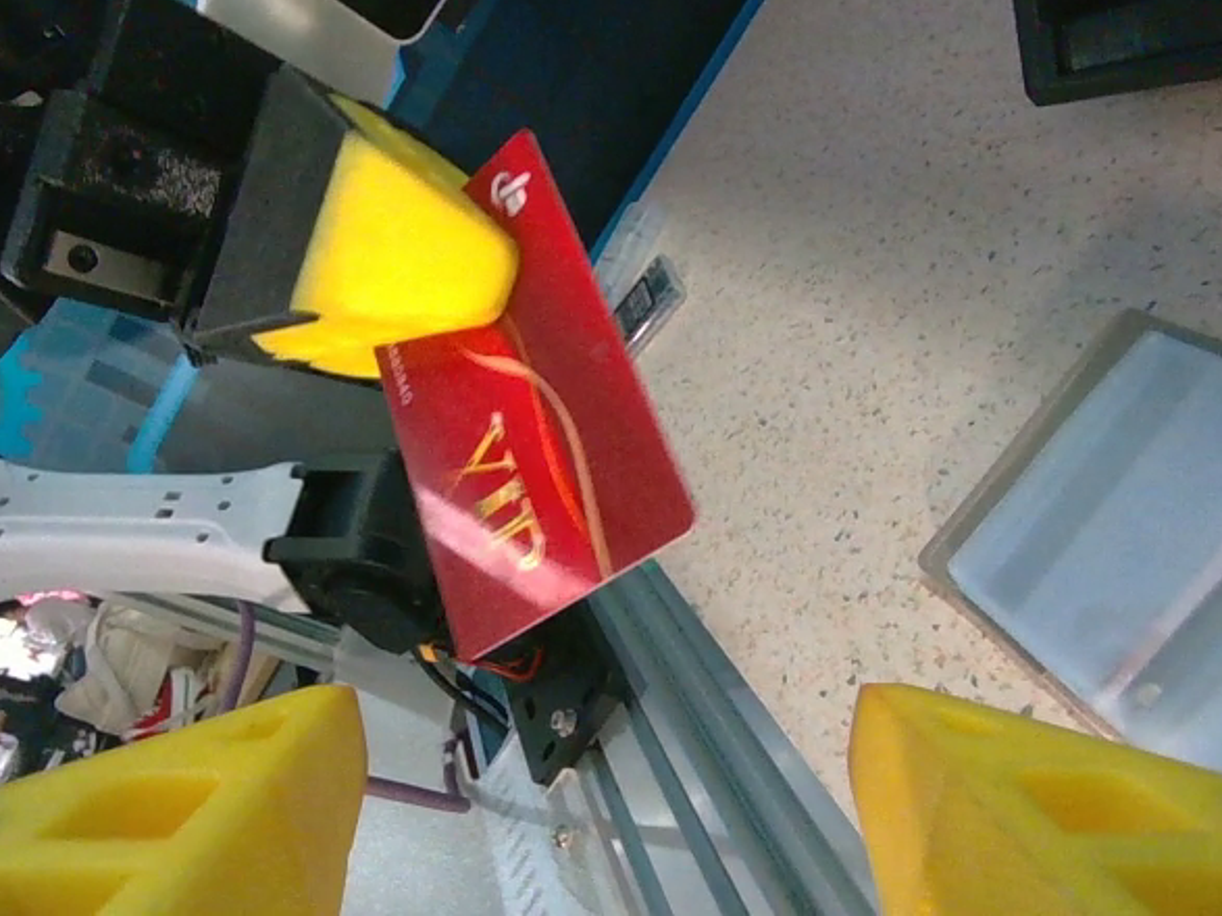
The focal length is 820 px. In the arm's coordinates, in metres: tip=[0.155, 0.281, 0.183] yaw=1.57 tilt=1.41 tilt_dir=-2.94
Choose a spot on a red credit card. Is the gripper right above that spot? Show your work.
Red credit card: at (546, 484)
Going straight down, the gripper lands: below the picture
Gap right in the picture ≈ -0.014 m
Gap up in the picture ≈ 0.050 m
Picture right, in the arm's axes = (cos(yaw), sin(yaw)) = (cos(1.57), sin(1.57)) = (0.001, 1.000)
Picture up, in the arm's axes = (-sin(yaw), cos(yaw)) = (-1.000, 0.001)
Move = gap right × picture right + gap up × picture up = -0.014 × (0.001, 1.000) + 0.050 × (-1.000, 0.001) = (-0.050, -0.014) m
Target = tip + move = (0.155, 0.281) + (-0.050, -0.014) = (0.105, 0.267) m
Length of the move = √((-0.050)² + (-0.014)²) = 0.052 m
Lined up (within 0.02 m)? 0.052 ≥ 0.02, so no
